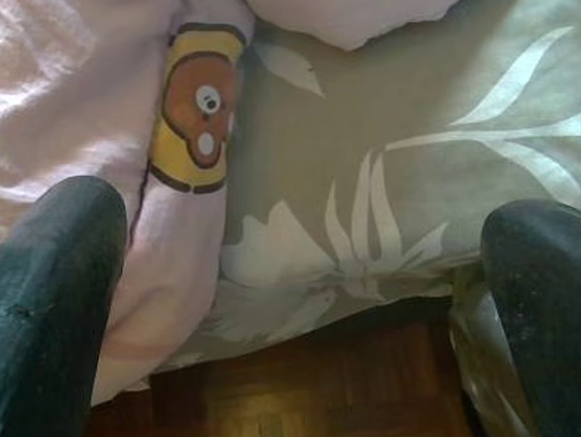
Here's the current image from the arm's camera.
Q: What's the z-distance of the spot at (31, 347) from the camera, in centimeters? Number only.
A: 6.0
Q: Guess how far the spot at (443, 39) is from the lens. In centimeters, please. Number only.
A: 26.6
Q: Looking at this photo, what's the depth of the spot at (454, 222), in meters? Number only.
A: 0.278
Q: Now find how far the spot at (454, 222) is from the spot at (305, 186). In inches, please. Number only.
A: 2.8
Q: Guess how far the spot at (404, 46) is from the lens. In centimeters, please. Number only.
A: 26.7
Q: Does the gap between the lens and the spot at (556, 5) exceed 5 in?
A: Yes.
